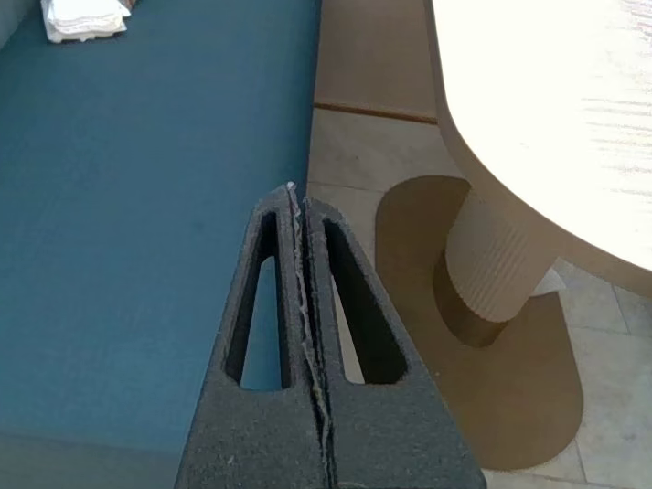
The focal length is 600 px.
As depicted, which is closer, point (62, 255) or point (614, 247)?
point (614, 247)

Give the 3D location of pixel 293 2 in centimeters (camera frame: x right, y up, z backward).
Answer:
(-6.7, 49.5, -121.1)

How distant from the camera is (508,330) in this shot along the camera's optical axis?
1334 millimetres

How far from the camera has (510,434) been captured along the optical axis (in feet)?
3.852

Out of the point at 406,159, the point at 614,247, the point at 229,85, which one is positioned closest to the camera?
the point at 614,247

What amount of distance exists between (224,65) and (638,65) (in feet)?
2.171

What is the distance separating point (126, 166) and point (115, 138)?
0.067m

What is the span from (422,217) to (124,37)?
83.5 centimetres

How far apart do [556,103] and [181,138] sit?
0.550 meters

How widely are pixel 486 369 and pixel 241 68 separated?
2.502 ft

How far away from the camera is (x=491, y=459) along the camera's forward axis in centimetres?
113.0

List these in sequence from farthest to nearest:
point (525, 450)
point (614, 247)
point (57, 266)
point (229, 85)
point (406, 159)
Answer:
point (406, 159), point (525, 450), point (229, 85), point (57, 266), point (614, 247)

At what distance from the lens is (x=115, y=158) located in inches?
32.15

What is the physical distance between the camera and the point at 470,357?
1.268m

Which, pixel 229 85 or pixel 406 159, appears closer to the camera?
pixel 229 85

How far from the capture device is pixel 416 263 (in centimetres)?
142.2

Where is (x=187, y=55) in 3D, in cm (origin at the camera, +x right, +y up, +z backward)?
(-24.4, 33.3, -101.9)

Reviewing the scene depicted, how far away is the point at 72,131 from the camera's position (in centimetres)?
84.3

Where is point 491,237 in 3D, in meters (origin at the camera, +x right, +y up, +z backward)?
(0.285, 0.014, -1.098)

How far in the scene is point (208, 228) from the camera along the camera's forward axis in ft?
2.474

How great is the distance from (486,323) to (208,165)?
2.227ft

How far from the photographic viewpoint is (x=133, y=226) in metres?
0.737

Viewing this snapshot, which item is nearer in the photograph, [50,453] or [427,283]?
[50,453]
